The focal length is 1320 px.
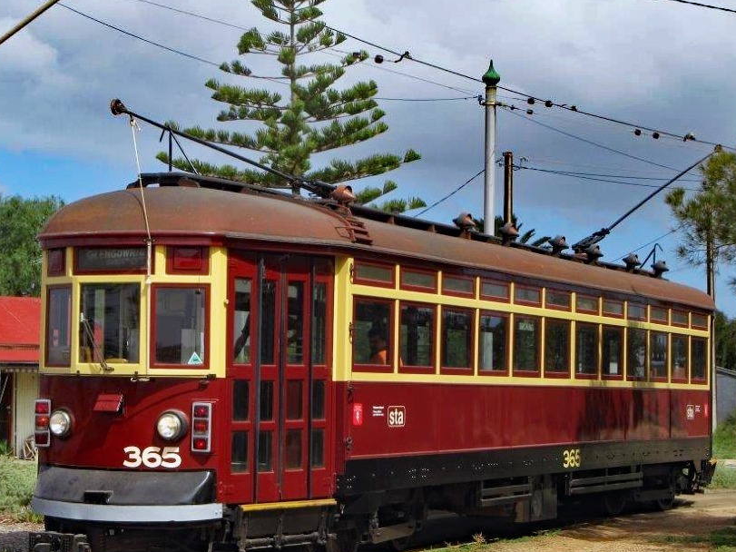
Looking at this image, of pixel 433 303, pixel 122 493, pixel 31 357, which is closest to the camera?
pixel 122 493

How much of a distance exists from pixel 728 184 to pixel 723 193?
4.8 inches

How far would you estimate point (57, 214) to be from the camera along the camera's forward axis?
39.4 ft

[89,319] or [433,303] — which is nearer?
[89,319]

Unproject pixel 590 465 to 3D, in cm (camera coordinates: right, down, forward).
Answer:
(286, 243, 1707)

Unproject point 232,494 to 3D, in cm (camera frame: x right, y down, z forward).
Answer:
(-114, 183, 1106)

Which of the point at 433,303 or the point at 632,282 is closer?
the point at 433,303

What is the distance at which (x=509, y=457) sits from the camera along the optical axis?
1509 centimetres

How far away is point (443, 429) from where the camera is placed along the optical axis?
45.1 feet

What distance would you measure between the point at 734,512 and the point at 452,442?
7.11m

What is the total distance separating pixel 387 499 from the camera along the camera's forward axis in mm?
13003

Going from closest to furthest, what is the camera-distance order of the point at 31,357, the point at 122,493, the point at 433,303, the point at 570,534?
the point at 122,493 < the point at 433,303 < the point at 570,534 < the point at 31,357

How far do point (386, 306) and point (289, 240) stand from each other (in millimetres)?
1546

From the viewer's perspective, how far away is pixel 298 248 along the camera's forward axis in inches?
463

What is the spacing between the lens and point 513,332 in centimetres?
1518

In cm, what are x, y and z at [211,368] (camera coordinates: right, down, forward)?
(-132, 78, 1108)

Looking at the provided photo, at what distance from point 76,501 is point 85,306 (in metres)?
1.69

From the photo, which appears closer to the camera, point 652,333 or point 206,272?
point 206,272

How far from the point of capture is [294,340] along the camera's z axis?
11.8m

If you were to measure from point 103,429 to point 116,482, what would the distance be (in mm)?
486

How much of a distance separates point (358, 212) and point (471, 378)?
2.21 m

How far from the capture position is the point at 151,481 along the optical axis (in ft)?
35.4

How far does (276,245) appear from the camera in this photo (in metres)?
11.6
